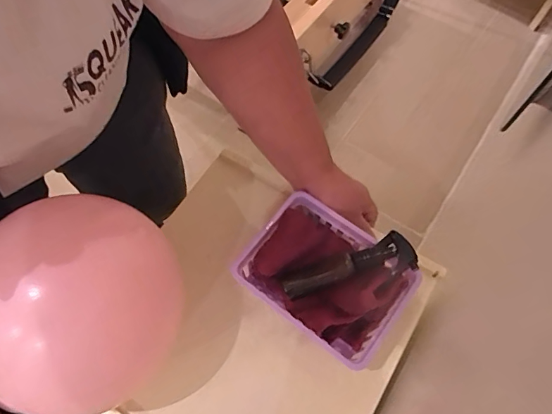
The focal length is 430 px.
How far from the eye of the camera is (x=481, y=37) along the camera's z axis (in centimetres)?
136.3

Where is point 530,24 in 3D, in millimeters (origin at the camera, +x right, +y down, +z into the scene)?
(797, -574, 1396)

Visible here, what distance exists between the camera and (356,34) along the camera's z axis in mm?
1340

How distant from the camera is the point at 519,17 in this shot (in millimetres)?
1425

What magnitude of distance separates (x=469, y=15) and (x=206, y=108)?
0.908 meters

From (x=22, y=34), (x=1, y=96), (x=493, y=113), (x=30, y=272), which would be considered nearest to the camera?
(x=22, y=34)

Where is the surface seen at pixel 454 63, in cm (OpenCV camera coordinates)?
(52.8, -42.5, 130.6)

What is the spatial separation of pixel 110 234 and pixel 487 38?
4.581 ft

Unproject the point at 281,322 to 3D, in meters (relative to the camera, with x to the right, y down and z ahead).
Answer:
(0.005, 0.122, 0.457)

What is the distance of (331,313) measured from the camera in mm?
412

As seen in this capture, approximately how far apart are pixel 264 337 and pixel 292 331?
3.0 centimetres

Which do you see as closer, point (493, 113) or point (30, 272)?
point (30, 272)

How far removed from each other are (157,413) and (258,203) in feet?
0.815

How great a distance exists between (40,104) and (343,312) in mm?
304

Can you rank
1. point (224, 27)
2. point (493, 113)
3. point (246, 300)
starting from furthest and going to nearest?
point (493, 113) → point (246, 300) → point (224, 27)

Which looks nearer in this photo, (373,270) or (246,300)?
(373,270)

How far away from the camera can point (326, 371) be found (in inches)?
17.36

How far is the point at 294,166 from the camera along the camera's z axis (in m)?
0.435

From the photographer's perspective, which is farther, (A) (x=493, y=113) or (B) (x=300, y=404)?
(A) (x=493, y=113)

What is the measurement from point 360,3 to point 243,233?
986 millimetres

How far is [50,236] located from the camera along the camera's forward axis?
0.985 ft

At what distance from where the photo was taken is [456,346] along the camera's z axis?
84.1cm

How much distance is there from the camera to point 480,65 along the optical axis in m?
1.308
